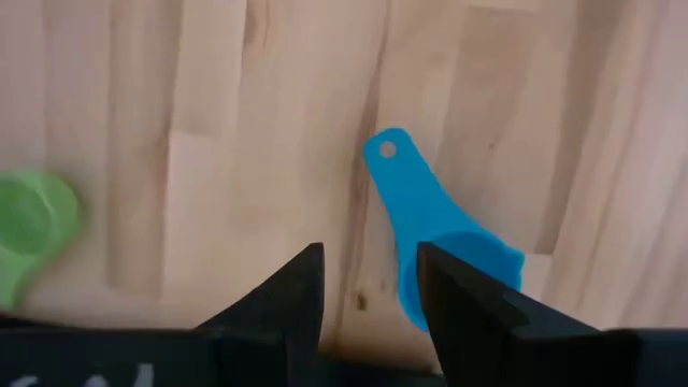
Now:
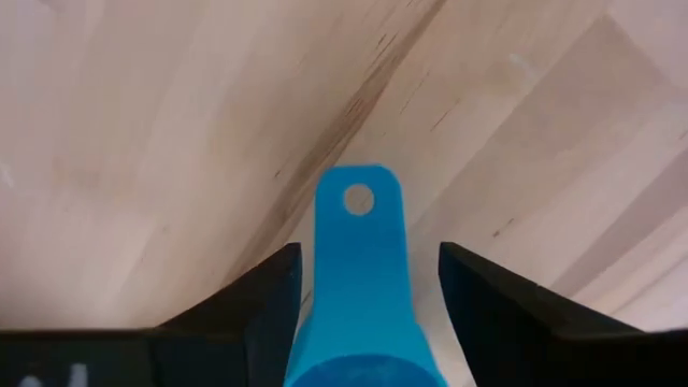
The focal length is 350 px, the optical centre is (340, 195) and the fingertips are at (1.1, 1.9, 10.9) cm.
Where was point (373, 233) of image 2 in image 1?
[403, 166]
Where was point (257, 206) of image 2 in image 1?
[341, 196]
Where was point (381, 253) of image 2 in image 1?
[412, 178]
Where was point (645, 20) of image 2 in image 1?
out of view
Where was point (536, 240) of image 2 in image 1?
[521, 139]
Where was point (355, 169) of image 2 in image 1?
[380, 134]
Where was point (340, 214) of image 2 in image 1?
[381, 160]
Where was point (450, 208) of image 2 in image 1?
[451, 140]
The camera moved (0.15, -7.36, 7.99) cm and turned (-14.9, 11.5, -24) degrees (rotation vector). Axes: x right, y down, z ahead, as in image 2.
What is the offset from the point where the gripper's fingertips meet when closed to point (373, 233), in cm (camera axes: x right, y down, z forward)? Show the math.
In image 1: (403, 166)
Lens distortion: small
Without the rotation = (403, 166) rotated by (14.9, -11.5, 24) degrees = (361, 89)
Disparity in y = 89 - 233 = -144 px
Pixels from centre = 89 - 195 = -106 px
Depth = (focal length × move down - pixels from centre × move ahead) / disparity = (350 × (-7.36) - (-106) × 7.99) / (-144) = (-2576 - (-846.94)) / (-144) = -1729.06 / (-144) = 12.0 cm
Right of the camera = (x - centre x) × depth / focal length = (373 - 340) × 12.0 / 350 = 1.1 cm
Down from the camera = (y - centre y) × depth / focal length = (233 - 195) × 12.0 / 350 = 1.3 cm
From the fingertips = (right, down, depth) - fingertips = (1.1, 1.3, 12.0) - (1.1, 1.9, 10.9) = (0.0, -0.6, 1.1) cm
Is that point where the fingertips would close? maybe
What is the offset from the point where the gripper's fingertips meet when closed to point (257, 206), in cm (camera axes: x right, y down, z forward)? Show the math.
In image 1: (341, 196)
Lens distortion: small
Without the rotation = (341, 196) rotated by (14.9, -11.5, 24) degrees = (290, 90)
Disparity in y = 90 - 206 = -116 px
Pixels from centre = 90 - 195 = -105 px
Depth = (focal length × move down - pixels from centre × move ahead) / disparity = (350 × (-7.36) - (-105) × 7.99) / (-116) = (-2576 - (-838.95)) / (-116) = -1737.05 / (-116) = 15.0 cm
Right of the camera = (x - centre x) × depth / focal length = (257 - 340) × 15.0 / 350 = -3.6 cm
Down from the camera = (y - centre y) × depth / focal length = (206 - 195) × 15.0 / 350 = 0.5 cm
From the fingertips = (right, down, depth) - fingertips = (-3.6, 0.5, 15.0) - (1.1, 1.9, 10.9) = (-4.7, -1.4, 4.1) cm
Is that point where the fingertips would close? no
